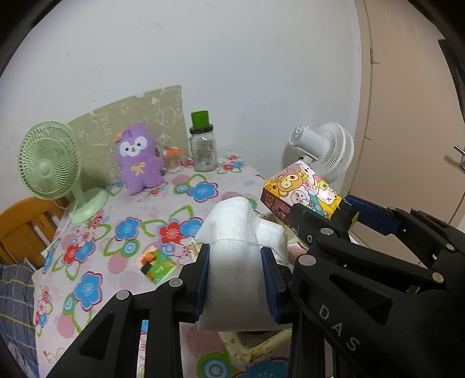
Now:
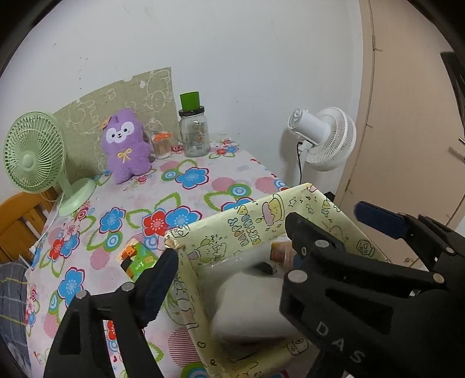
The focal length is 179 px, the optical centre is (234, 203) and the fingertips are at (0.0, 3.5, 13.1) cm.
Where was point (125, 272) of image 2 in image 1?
[146, 276]
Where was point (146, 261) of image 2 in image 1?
[165, 265]
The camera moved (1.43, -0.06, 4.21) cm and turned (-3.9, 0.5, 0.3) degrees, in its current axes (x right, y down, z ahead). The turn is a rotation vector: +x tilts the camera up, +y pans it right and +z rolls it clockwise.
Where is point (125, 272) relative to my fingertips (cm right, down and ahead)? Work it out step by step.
In image 1: (146, 276)
Lens distortion: too large to triangulate
Depth by eye ~ 21.7 cm
Right of the camera ~ -16.2 cm
Down from the camera ~ 10.4 cm
From the fingertips = (right, down, depth) - fingertips = (-16.2, 10.4, 21.7) - (0.0, 3.5, 13.1) = (-16.2, 6.9, 8.6) cm
Would closing now pinch that exact spot? no
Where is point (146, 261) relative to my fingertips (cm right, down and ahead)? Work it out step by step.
In image 1: (165, 265)
Lens distortion: too large to triangulate
Depth by eye ~ 23.0 cm
Right of the camera ~ -12.8 cm
Down from the camera ~ 8.5 cm
From the fingertips = (right, down, depth) - fingertips = (-12.8, 8.5, 23.0) - (0.0, 3.5, 13.1) = (-12.8, 5.0, 9.9) cm
Would closing now pinch that exact spot? no
